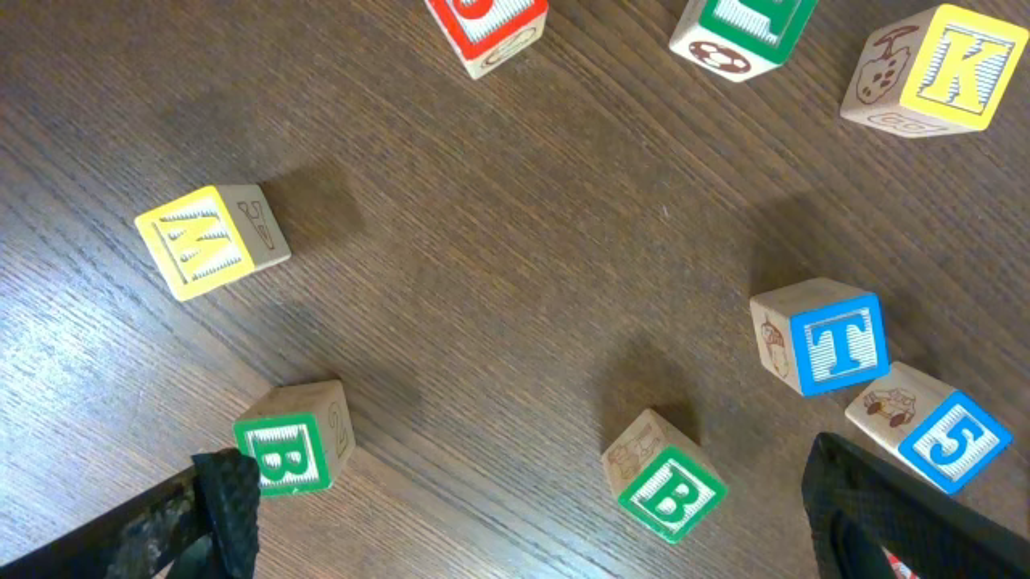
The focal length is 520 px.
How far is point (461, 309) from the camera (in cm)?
20.5
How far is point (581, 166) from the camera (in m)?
0.195
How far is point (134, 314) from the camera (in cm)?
20.5
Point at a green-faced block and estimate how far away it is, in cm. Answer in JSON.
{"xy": [667, 484], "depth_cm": 18.7}
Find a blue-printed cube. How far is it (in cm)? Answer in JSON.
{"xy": [816, 319], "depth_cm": 17.4}
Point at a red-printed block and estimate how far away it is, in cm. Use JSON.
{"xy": [491, 26], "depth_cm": 15.6}
